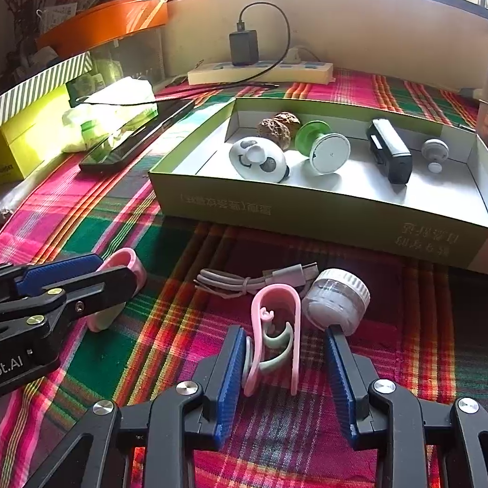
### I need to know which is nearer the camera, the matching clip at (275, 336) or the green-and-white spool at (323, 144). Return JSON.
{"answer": "matching clip"}

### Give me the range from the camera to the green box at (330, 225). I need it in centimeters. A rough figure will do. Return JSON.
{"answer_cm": 15}

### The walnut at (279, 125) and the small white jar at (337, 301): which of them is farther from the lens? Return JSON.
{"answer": "walnut"}

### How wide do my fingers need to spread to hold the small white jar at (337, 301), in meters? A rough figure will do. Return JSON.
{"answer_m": 0.03}

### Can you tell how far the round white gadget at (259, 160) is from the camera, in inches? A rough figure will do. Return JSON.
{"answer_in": 8}

